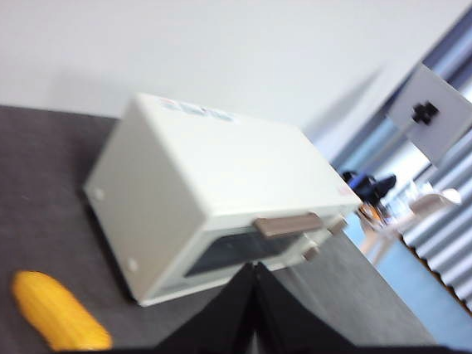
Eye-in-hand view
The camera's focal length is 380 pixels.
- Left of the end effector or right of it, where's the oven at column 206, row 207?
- The answer is left.
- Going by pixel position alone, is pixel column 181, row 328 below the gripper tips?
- Yes.
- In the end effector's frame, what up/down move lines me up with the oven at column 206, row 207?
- Shift 7.3 cm down.
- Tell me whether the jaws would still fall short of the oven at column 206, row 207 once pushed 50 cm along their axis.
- no
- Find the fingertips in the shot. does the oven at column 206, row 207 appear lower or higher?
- The oven at column 206, row 207 is higher in the shot.
